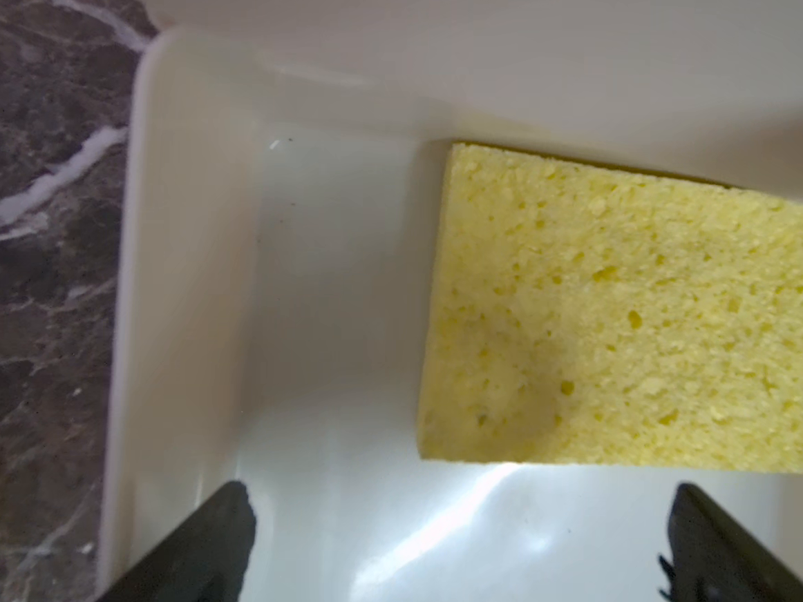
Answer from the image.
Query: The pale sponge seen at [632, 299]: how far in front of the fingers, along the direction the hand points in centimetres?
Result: 4.5 centimetres
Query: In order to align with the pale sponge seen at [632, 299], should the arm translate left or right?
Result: Right
